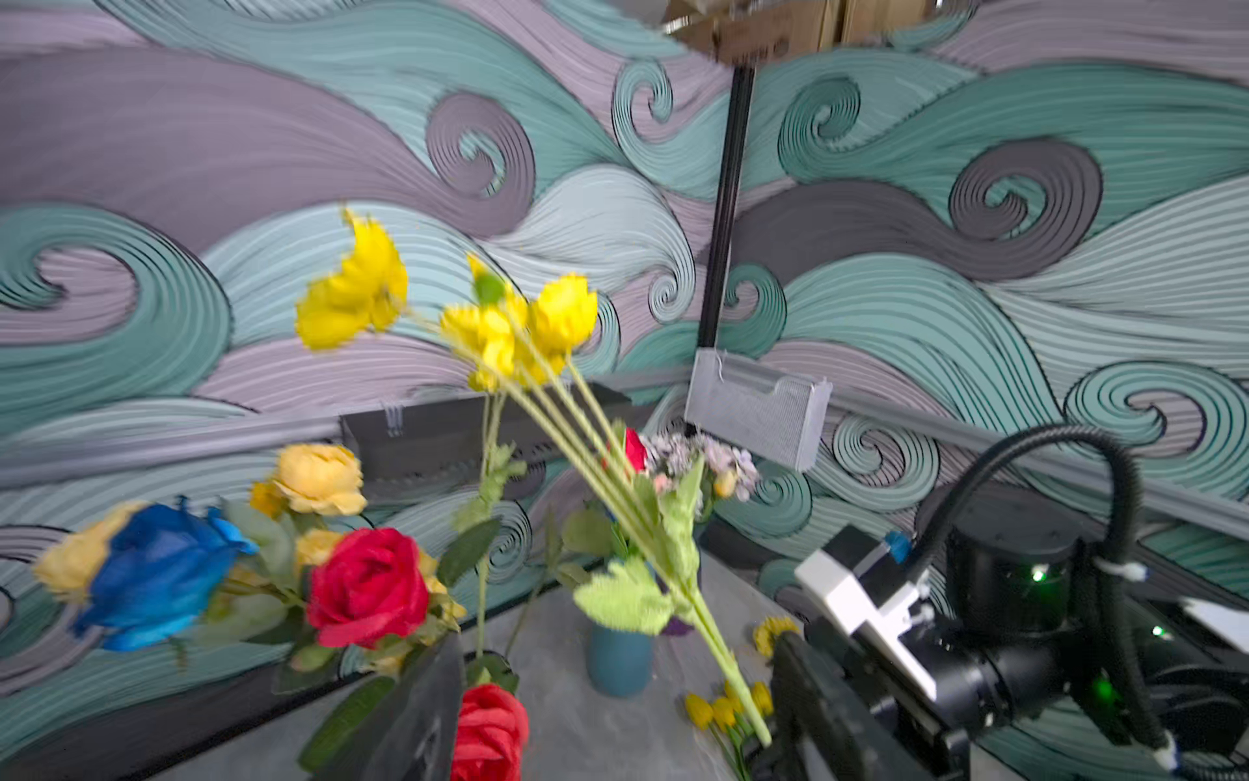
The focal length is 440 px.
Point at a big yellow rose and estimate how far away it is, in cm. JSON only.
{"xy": [318, 478], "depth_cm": 31.0}
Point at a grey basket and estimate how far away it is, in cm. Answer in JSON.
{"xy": [752, 405], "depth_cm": 84.6}
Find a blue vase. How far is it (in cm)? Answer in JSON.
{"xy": [618, 655], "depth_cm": 64.7}
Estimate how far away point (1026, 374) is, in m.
0.605
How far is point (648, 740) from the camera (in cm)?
60.3
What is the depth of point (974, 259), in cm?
63.2
